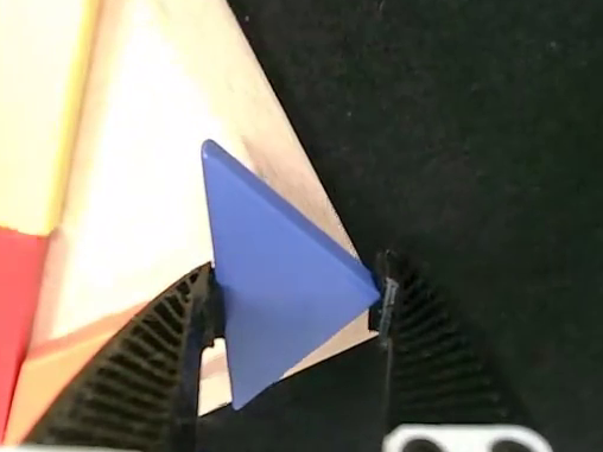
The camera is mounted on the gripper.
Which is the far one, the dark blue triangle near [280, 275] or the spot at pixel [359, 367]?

The spot at pixel [359, 367]

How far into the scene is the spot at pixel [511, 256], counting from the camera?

0.145 m

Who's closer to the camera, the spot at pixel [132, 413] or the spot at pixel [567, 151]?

The spot at pixel [132, 413]

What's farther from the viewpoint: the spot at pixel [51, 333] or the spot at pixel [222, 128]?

The spot at pixel [51, 333]

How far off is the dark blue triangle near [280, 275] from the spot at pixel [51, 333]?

0.072 m

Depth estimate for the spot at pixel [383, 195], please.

0.135 m

